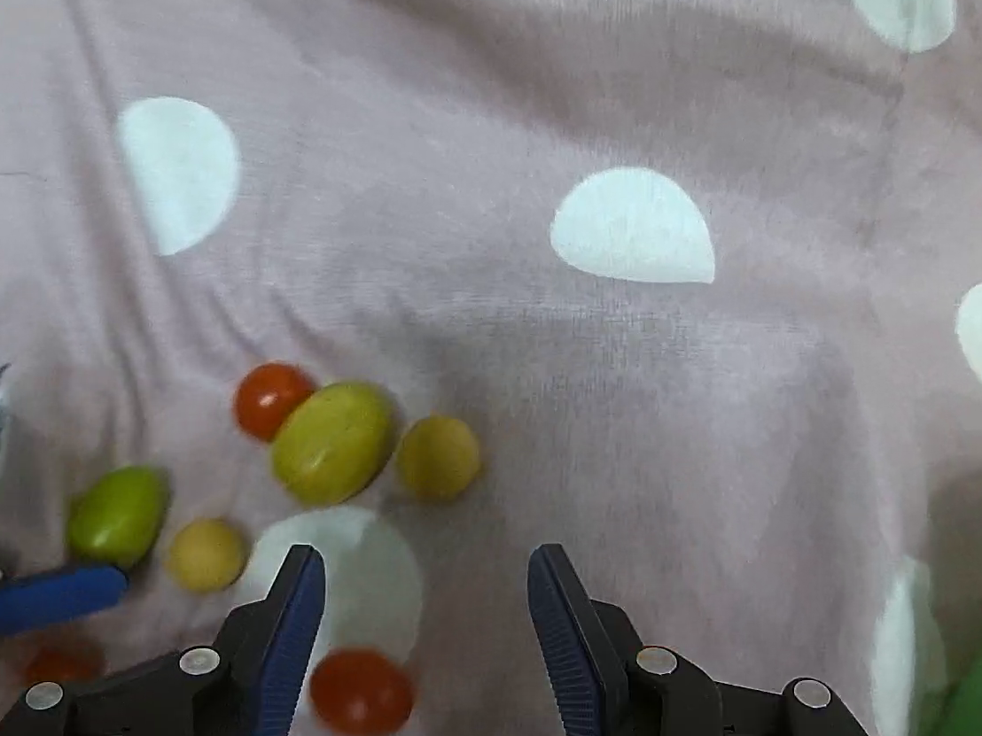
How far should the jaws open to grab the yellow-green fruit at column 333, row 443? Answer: About 4.5 cm.
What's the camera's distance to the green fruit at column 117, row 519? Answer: About 17.8 cm.
